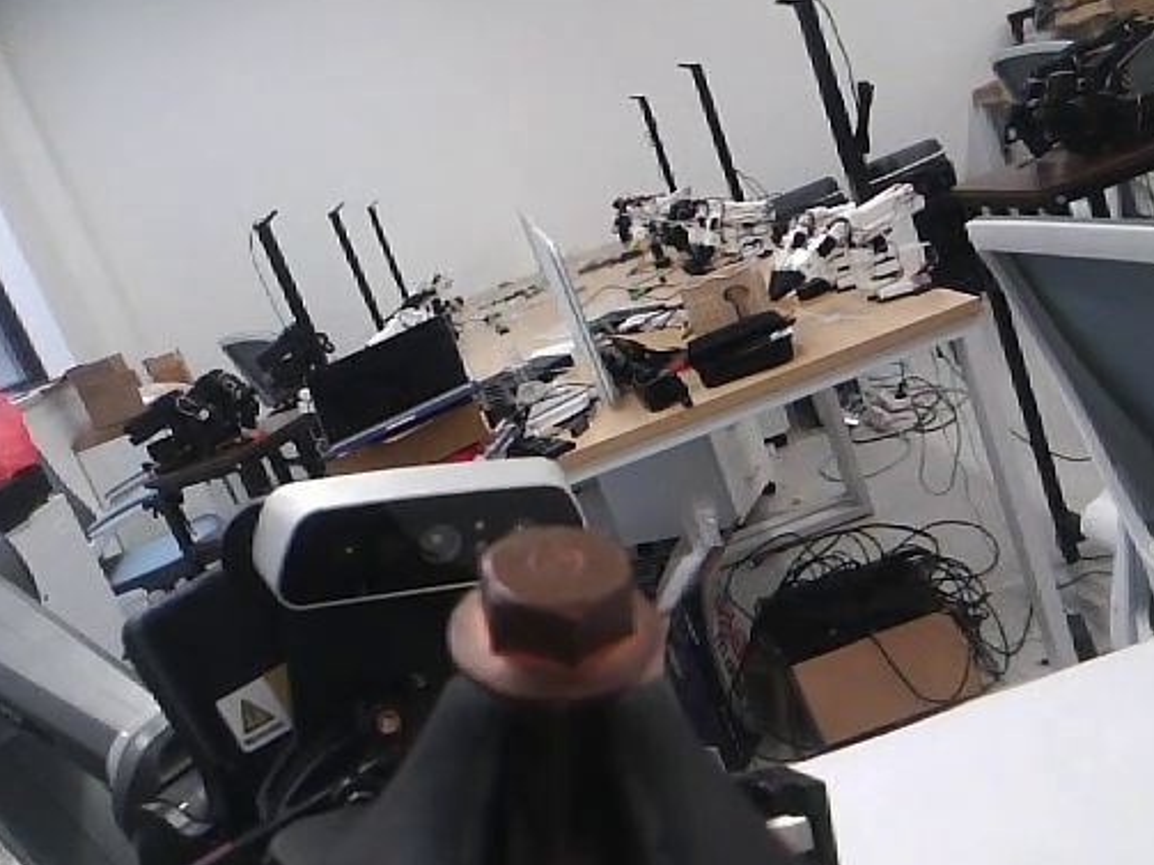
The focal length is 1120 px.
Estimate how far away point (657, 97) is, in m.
4.636
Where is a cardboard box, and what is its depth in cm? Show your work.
Location: (104, 384)
Edges: (82, 404), (137, 375)
Size in pixels = sqrt((137 - 82)^2 + (404 - 375)^2) = 62 px
True size: about 23.6 cm
Depth = focal length * true size / size in pixels = 1120 * 23.6 / 62 = 426.3 cm
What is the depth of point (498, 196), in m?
4.742
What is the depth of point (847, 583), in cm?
224.3
